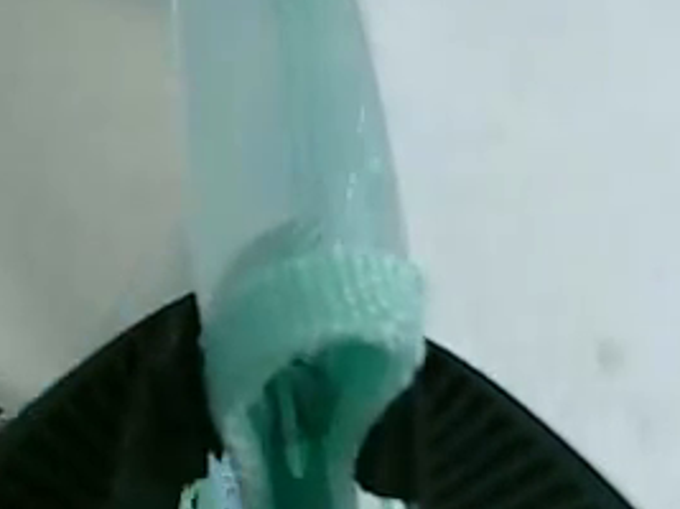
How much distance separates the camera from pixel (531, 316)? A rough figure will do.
13 inches
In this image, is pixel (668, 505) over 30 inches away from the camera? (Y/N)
N
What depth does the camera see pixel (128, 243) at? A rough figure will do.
12 inches
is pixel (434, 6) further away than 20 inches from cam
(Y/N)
N
